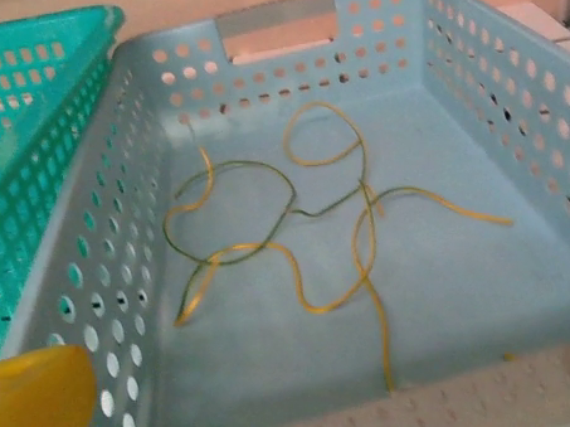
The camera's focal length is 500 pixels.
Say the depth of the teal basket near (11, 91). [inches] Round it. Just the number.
13
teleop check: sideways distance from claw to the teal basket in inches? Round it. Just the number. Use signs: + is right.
-8
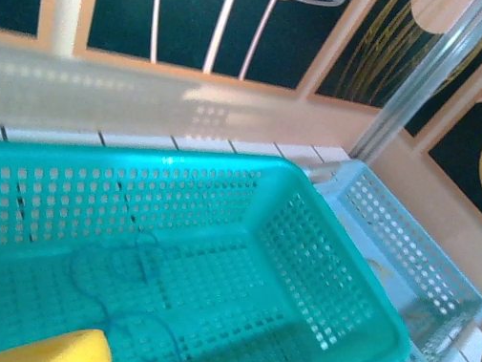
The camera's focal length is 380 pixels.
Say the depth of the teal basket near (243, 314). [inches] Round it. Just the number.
16
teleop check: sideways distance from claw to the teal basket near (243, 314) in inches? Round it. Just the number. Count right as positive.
-2
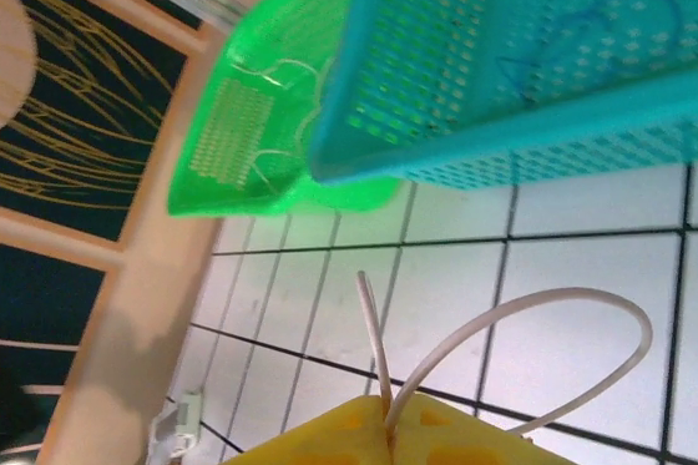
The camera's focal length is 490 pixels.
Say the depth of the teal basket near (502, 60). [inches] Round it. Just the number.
14
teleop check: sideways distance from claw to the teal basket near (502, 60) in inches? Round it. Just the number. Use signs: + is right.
+3
